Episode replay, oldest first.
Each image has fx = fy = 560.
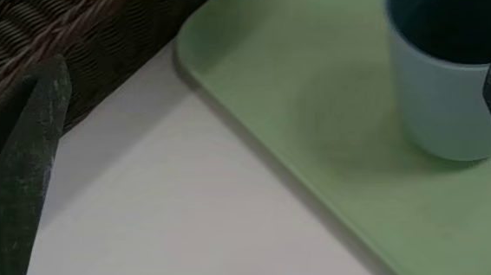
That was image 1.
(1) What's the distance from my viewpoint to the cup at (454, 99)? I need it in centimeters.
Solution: 24.2 centimetres
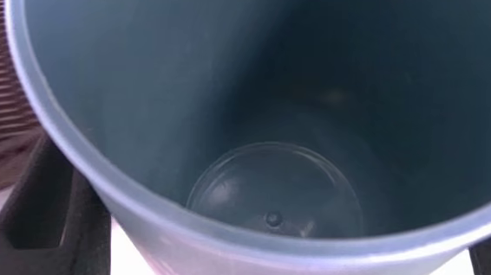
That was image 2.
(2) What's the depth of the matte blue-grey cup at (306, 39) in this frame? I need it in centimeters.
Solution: 13.6 centimetres
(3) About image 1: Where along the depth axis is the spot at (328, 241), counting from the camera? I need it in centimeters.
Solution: 30.8 centimetres
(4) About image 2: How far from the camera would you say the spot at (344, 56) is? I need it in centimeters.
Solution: 13.5 centimetres
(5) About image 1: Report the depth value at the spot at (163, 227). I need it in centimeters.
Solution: 33.8 centimetres
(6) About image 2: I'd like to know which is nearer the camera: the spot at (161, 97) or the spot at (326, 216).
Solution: The spot at (161, 97)
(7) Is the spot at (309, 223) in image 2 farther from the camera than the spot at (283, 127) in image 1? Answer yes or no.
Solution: No
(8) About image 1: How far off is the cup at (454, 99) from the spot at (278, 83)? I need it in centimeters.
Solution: 13.9 centimetres
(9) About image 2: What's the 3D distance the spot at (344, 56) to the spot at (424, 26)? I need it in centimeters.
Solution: 2.6 centimetres
